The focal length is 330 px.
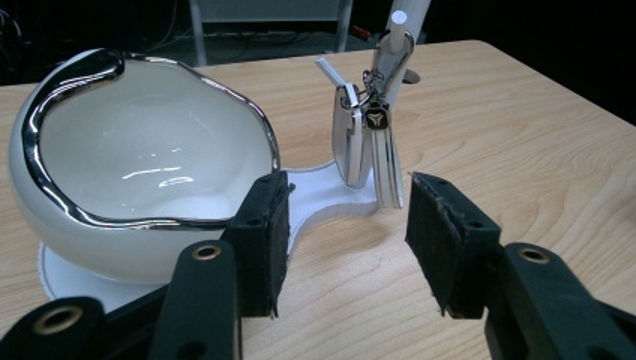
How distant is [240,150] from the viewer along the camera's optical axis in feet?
0.775

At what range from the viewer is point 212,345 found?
47mm

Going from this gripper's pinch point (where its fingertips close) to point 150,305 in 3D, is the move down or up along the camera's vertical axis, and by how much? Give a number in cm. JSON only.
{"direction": "down", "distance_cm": 1.8}

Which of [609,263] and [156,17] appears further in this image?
[156,17]

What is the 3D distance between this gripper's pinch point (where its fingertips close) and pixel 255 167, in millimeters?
130

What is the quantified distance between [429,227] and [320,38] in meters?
2.223

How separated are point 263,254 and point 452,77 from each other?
49.5cm

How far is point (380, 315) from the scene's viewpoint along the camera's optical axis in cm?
21.7

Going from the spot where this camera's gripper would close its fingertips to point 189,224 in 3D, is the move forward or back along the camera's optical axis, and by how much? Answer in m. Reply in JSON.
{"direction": "forward", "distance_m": 0.037}

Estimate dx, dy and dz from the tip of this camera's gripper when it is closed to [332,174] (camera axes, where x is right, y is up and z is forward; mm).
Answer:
(3, 11, 175)

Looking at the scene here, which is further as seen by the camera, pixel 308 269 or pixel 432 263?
pixel 308 269

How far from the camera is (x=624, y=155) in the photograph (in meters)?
0.393

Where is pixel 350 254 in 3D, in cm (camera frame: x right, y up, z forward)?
(2.6, -5.7, 24.7)

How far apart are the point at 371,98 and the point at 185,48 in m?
1.837

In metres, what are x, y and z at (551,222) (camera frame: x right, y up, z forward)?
(0.216, -0.040, 0.296)

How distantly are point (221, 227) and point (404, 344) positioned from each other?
0.457 feet

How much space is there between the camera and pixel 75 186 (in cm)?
18.5

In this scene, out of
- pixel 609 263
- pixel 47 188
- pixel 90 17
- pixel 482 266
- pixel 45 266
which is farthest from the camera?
pixel 90 17

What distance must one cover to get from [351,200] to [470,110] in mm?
255

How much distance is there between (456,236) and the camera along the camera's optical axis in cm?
7.5

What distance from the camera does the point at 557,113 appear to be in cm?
44.8

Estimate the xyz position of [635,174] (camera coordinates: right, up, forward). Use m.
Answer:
(0.362, 0.005, 0.366)

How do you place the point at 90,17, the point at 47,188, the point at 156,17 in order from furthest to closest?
the point at 156,17 → the point at 90,17 → the point at 47,188

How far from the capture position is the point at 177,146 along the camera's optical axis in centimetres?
22.7

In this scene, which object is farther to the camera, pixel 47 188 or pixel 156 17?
pixel 156 17

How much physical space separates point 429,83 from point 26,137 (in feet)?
1.481

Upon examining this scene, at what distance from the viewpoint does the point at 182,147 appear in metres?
0.228
